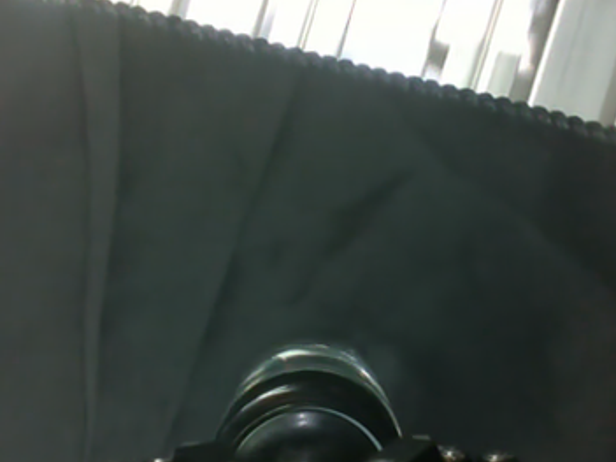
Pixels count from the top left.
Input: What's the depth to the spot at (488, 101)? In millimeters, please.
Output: The depth is 351mm.
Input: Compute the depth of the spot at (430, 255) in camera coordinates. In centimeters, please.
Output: Maybe 35cm.
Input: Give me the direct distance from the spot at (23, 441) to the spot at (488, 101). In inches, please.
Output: Best guess: 10in.
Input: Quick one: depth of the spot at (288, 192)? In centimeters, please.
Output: Depth: 36cm.
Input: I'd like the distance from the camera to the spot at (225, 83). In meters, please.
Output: It's roughly 0.36m from the lens.
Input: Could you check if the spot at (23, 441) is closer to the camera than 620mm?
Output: Yes.
